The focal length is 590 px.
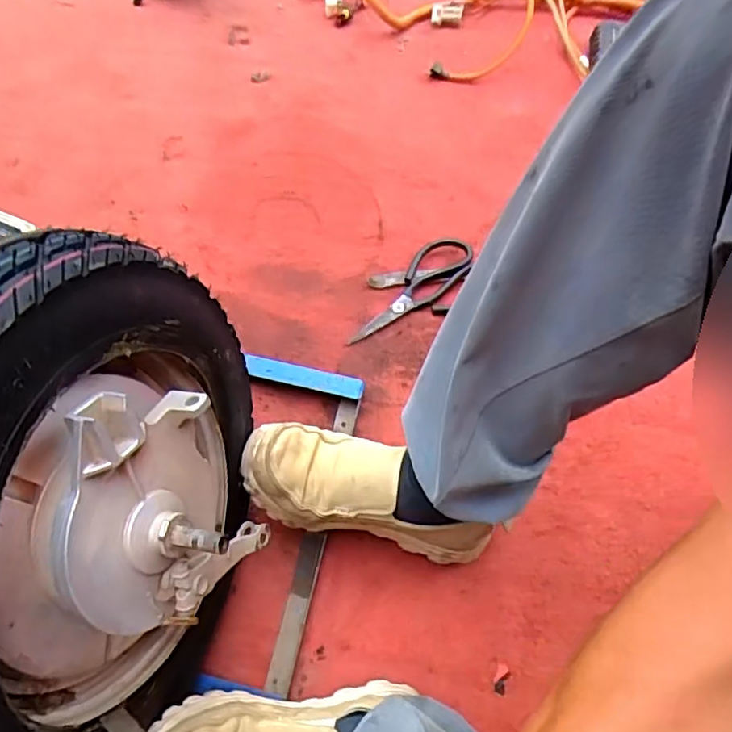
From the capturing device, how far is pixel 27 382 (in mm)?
281

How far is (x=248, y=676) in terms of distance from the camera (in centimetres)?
54.9

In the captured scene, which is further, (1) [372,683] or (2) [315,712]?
(1) [372,683]

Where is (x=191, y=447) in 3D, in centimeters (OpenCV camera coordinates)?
(-12.0, 5.6, 39.1)

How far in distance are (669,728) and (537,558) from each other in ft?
1.249

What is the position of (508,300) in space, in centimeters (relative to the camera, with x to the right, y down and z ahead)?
(8.9, -4.0, 39.2)

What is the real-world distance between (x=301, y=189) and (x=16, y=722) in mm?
707

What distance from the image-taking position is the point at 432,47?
3.124 ft

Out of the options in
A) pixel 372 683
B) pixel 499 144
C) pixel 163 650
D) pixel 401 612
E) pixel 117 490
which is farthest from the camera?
pixel 499 144

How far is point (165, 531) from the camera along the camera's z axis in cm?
33.6

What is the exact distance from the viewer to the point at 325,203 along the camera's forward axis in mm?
825

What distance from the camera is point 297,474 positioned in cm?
54.4

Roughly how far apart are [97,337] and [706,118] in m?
0.326

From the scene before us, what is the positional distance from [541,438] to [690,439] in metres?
0.323

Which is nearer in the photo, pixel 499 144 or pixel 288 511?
pixel 288 511

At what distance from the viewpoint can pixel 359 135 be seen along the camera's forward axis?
0.861m

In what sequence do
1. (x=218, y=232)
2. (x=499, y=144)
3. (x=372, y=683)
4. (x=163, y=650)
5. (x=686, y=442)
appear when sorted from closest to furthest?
1. (x=163, y=650)
2. (x=372, y=683)
3. (x=686, y=442)
4. (x=218, y=232)
5. (x=499, y=144)

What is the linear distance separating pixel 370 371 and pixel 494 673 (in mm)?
352

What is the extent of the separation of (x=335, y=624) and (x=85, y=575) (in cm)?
34.1

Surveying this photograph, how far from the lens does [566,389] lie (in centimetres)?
41.4

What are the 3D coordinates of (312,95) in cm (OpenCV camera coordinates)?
(-8.4, -39.9, 91.4)

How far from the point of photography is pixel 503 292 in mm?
390

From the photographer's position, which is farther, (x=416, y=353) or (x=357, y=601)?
(x=416, y=353)
